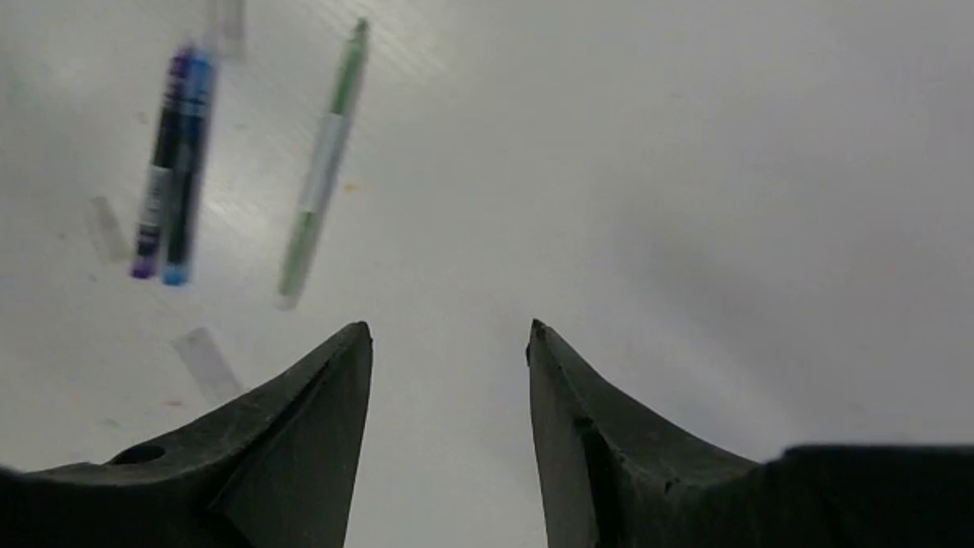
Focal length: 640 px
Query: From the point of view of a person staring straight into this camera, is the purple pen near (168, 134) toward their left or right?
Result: right
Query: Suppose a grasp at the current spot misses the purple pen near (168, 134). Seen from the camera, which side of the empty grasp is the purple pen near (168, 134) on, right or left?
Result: left
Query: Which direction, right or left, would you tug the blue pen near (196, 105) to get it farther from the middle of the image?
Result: left
